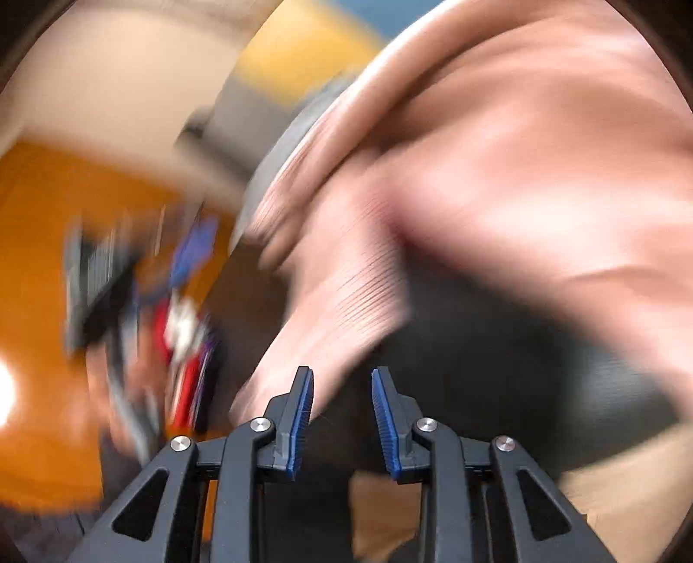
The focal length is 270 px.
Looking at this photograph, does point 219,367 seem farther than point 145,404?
Yes

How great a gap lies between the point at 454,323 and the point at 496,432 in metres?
0.07

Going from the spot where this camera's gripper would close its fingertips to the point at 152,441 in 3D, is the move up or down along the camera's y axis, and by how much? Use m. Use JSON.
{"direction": "down", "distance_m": 0.073}

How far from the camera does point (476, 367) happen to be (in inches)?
5.34

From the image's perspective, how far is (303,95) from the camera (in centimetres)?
80.2

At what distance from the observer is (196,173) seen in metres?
1.28

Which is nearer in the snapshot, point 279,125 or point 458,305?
point 458,305

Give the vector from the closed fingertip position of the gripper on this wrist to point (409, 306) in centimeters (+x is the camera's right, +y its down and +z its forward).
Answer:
(4.9, -3.1, 6.2)

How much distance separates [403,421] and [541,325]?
0.308 feet

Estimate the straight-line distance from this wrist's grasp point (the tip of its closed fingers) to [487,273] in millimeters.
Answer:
106

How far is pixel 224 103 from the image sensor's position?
86.8 centimetres

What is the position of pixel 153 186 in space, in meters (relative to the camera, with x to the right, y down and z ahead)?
(-1.050, -0.631, 1.107)

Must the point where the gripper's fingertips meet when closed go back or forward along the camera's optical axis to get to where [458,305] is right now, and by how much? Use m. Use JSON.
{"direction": "forward", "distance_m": 0.029}

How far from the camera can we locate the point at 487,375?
0.422 ft

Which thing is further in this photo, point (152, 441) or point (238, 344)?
point (238, 344)

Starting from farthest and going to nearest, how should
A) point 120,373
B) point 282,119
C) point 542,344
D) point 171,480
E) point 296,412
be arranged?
point 282,119 > point 120,373 > point 542,344 > point 296,412 > point 171,480

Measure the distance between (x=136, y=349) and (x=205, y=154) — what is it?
141.8 cm

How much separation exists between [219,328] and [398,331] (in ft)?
1.90

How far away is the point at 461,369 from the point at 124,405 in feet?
0.79

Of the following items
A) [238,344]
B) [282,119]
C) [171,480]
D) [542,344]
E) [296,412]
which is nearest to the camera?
[171,480]

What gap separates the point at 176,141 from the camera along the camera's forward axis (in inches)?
43.81

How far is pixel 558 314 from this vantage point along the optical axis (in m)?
0.10

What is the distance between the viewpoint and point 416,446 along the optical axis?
7.2cm

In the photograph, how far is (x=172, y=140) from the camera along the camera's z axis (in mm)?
1120

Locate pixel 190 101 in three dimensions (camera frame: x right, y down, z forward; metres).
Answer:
(-0.773, -1.006, 0.904)

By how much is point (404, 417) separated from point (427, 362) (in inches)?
3.53

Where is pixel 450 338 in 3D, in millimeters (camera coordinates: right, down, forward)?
(68, 25, 157)
